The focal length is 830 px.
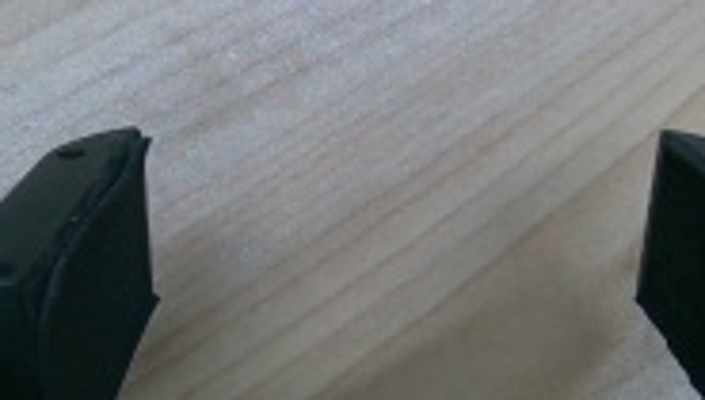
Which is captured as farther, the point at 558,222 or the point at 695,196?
the point at 558,222

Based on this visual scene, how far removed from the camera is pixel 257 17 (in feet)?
0.398

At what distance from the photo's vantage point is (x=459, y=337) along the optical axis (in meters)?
0.113

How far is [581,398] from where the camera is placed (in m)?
0.112

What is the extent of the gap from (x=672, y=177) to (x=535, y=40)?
39 millimetres

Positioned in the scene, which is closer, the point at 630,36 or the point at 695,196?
the point at 695,196

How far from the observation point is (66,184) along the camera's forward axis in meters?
0.079

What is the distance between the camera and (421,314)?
0.372 feet

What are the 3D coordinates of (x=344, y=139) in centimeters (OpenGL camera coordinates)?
(-0.1, 0.9, -11.8)

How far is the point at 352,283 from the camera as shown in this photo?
114mm

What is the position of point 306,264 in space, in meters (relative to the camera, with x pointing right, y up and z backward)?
(-0.006, -0.009, -0.114)

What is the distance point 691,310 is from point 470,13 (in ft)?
0.181

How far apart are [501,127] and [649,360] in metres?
0.037

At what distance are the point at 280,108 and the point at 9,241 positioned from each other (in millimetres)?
55

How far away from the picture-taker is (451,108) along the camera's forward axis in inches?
4.73

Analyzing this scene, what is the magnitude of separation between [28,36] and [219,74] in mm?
29

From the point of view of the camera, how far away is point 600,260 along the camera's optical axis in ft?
0.382

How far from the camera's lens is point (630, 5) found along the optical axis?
125 millimetres

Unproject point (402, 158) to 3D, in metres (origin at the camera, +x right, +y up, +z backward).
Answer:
(0.007, 0.006, -0.118)

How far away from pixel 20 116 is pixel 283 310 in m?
0.047
